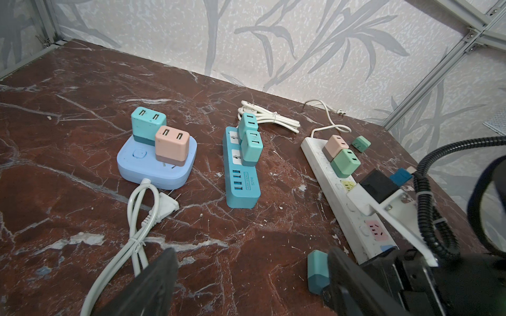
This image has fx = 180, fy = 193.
Which of the pale blue socket block located at (248, 124) or the teal power strip located at (241, 179) has the larger y coordinate if y increases upward in the image?
a. the pale blue socket block
b. the teal power strip
a
If the picture were mirrored top-to-bottom, would the white power strip located at (369, 239) then sit nearer the top edge than the teal plug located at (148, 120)?
a. no
b. yes
b
With the photo rotated by two full turns, is the teal plug to the right or left of the pale blue socket block located at (248, 124)?
a. right
b. left
b
Scanning the photo from left to right, which object comes up first: the teal plug or the pale blue socket block located at (248, 124)?
a. the teal plug
b. the pale blue socket block
a
If a reach ended at the white power strip located at (369, 239) instead of the teal power strip located at (241, 179), which way must the arm go to fix it, left or right?
a. right
b. left
b
A point one quarter of the way from the teal power strip located at (241, 179) toward the white power strip located at (369, 239) lies on which side of the teal power strip located at (241, 179), left or right?
a. left
b. right
b
